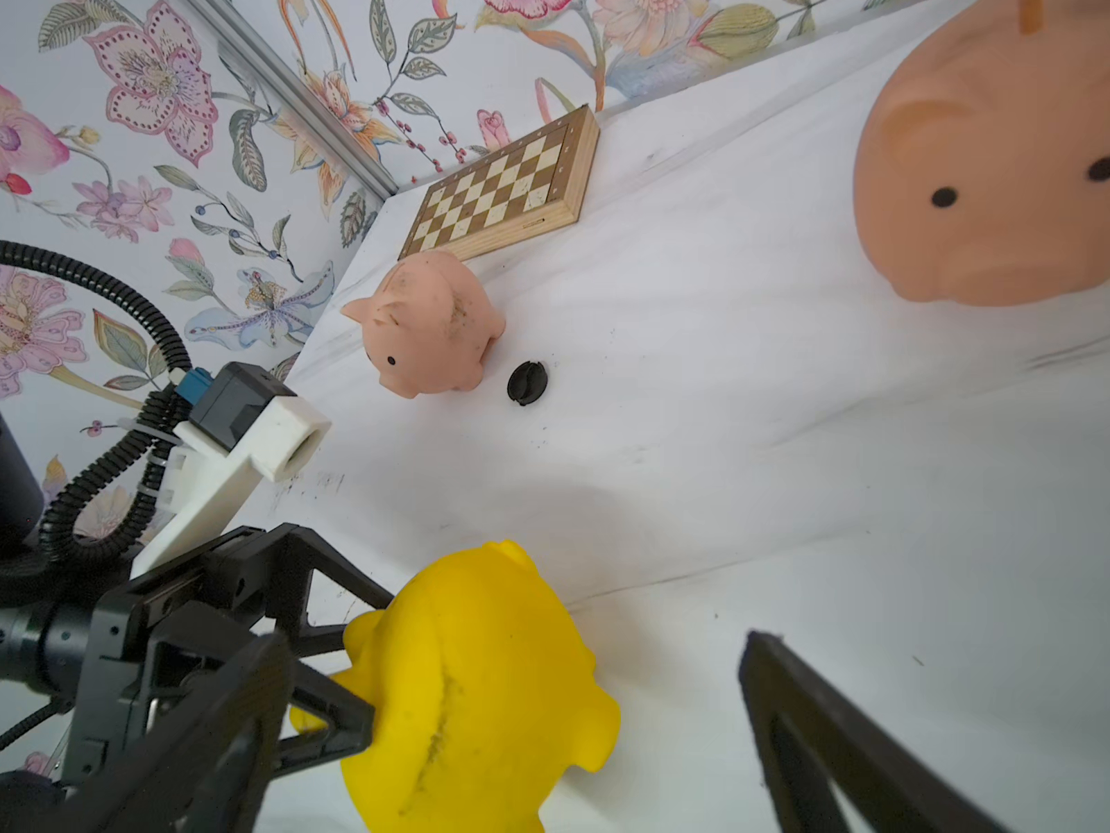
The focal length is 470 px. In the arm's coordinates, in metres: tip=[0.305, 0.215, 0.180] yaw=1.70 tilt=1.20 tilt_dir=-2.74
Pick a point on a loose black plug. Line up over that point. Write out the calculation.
Loose black plug: pixel (526, 382)
Where the gripper would land: (734, 731)
Gap right in the picture ≈ -0.096 m
Gap up in the picture ≈ 0.220 m
Picture right, in the arm's axes = (cos(yaw), sin(yaw)) = (cos(1.70), sin(1.70)) = (-0.129, 0.992)
Picture up, in the arm's axes = (-sin(yaw), cos(yaw)) = (-0.992, -0.129)
Move = gap right × picture right + gap up × picture up = -0.096 × (-0.129, 0.992) + 0.220 × (-0.992, -0.129) = (-0.206, -0.124) m
Goal = tip + move = (0.305, 0.215) + (-0.206, -0.124) = (0.099, 0.091) m
Length of the move = √((-0.206)² + (-0.124)²) = 0.240 m
Lined up to begin with (within 0.02 m)? 0.240 ≥ 0.02, so no
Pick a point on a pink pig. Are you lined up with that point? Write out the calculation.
Pink pig: pixel (431, 325)
Where the gripper would land: (734, 731)
Gap right in the picture ≈ -0.138 m
Gap up in the picture ≈ 0.246 m
Picture right, in the arm's axes = (cos(yaw), sin(yaw)) = (cos(1.70), sin(1.70)) = (-0.129, 0.992)
Picture up, in the arm's axes = (-sin(yaw), cos(yaw)) = (-0.992, -0.129)
Move = gap right × picture right + gap up × picture up = -0.138 × (-0.129, 0.992) + 0.246 × (-0.992, -0.129) = (-0.226, -0.169) m
Goal = tip + move = (0.305, 0.215) + (-0.226, -0.169) = (0.079, 0.046) m
Length of the move = √((-0.226)² + (-0.169)²) = 0.282 m
Lined up (within 0.02 m)? 0.282 ≥ 0.02, so no
